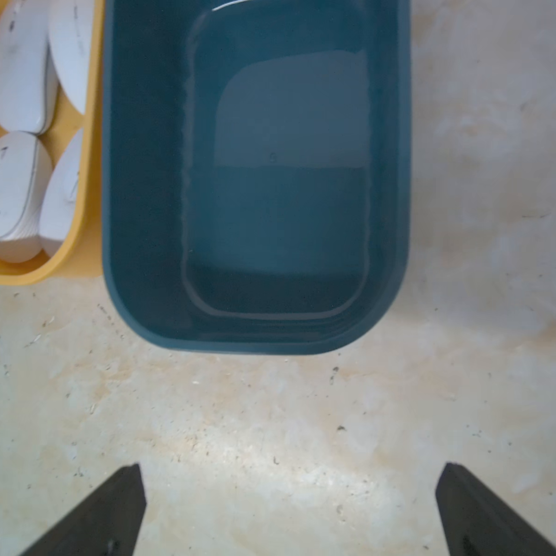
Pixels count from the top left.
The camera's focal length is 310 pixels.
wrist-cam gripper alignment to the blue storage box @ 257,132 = 1.1 in to the left, then 3.3 in up
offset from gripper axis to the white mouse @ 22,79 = 8.0 in to the left, then 4.6 in up
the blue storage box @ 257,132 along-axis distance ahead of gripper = 7.0 in
